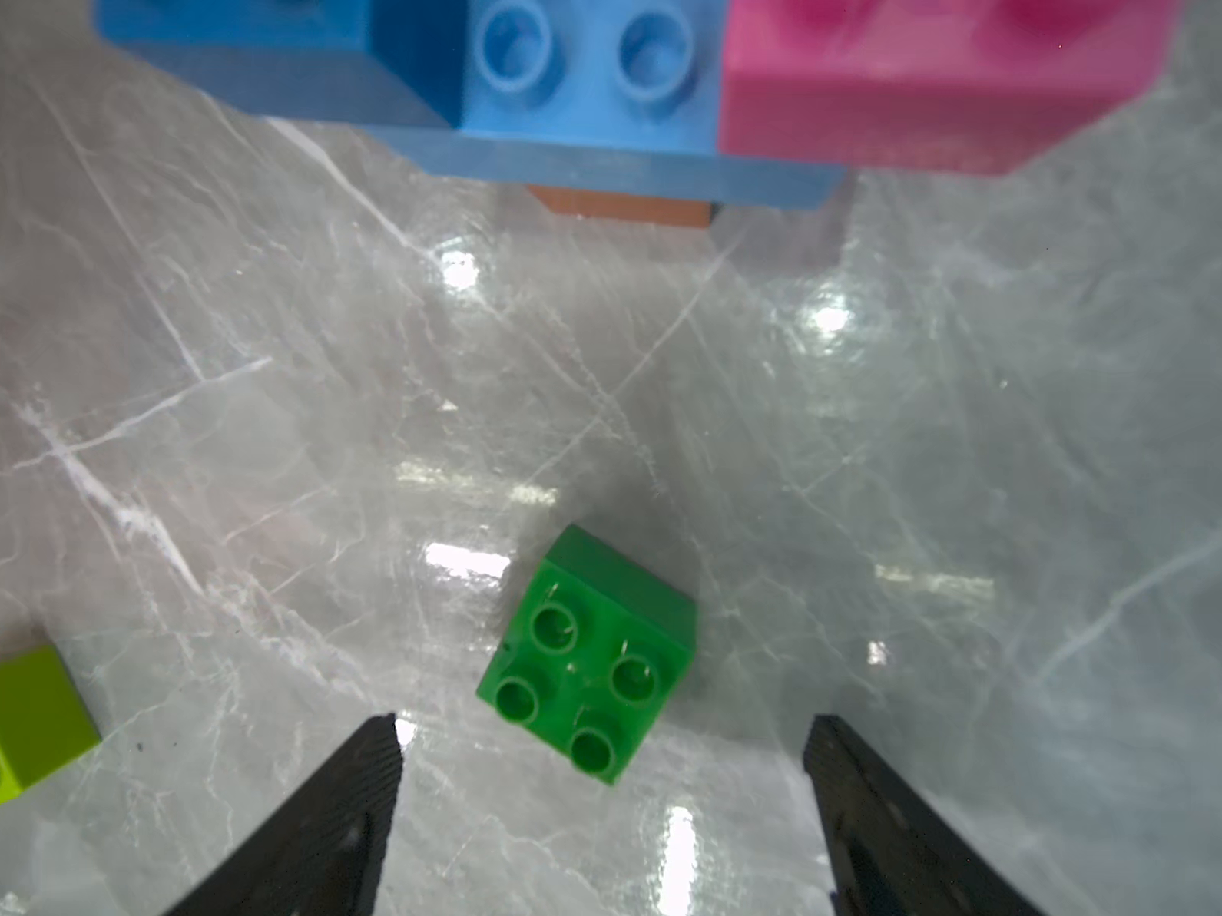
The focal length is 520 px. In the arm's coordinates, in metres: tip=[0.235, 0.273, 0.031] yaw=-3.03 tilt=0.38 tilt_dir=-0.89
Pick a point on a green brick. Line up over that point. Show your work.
Green brick: pixel (597, 650)
Where the gripper would land: (607, 744)
Offset right in the picture ≈ -0.002 m
Offset up in the picture ≈ 0.016 m
Picture right, in the arm's axes = (cos(yaw), sin(yaw)) = (cos(-3.03), sin(-3.03)) = (-0.994, -0.111)
Picture up, in the arm's axes = (-sin(yaw), cos(yaw)) = (0.111, -0.994)
Move = offset right · picture right + offset up · picture up = -0.002 · (-0.994, -0.111) + 0.016 · (0.111, -0.994) = (0.004, -0.016) m
Goal = tip + move = (0.235, 0.273) + (0.004, -0.016) = (0.239, 0.257) m
Length of the move = √(0.004² + (-0.016)²) = 0.016 m
Lined up before moving (within 0.02 m)? 0.016 < 0.02, so yes
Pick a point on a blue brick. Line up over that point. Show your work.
Blue brick: pixel (361, 62)
Where the gripper would land: (607, 744)
Offset right in the picture ≈ -0.018 m
Offset up in the picture ≈ 0.093 m
Picture right, in the arm's axes = (cos(yaw), sin(yaw)) = (cos(-3.03), sin(-3.03)) = (-0.994, -0.111)
Picture up, in the arm's axes = (-sin(yaw), cos(yaw)) = (0.111, -0.994)
Move = offset right · picture right + offset up · picture up = -0.018 · (-0.994, -0.111) + 0.093 · (0.111, -0.994) = (0.028, -0.090) m
Goal = tip + move = (0.235, 0.273) + (0.028, -0.090) = (0.263, 0.183) m
Length of the move = √(0.028² + (-0.090)²) = 0.094 m
Lined up before moving (within 0.02 m)? 0.094 ≥ 0.02, so no
